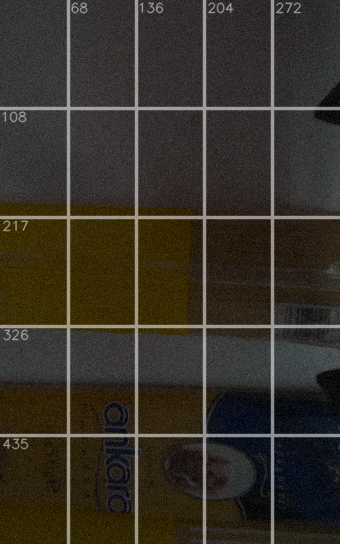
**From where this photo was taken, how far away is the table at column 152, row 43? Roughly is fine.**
About 15 cm.

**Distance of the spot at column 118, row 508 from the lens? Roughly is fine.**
That's 19 cm.

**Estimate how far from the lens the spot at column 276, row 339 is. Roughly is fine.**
Estimated at 16 cm.

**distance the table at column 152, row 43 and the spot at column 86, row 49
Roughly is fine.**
About 4 cm apart.

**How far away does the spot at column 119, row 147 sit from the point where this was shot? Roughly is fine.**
Approximately 17 cm.

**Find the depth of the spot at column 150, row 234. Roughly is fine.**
That's 16 cm.

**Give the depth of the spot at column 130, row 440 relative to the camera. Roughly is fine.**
The spot at column 130, row 440 sits about 19 cm away.

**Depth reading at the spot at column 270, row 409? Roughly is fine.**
Looks like 17 cm.

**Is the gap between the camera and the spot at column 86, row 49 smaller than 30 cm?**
Yes

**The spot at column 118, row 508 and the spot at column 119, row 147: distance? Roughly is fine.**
Just about 24 cm.

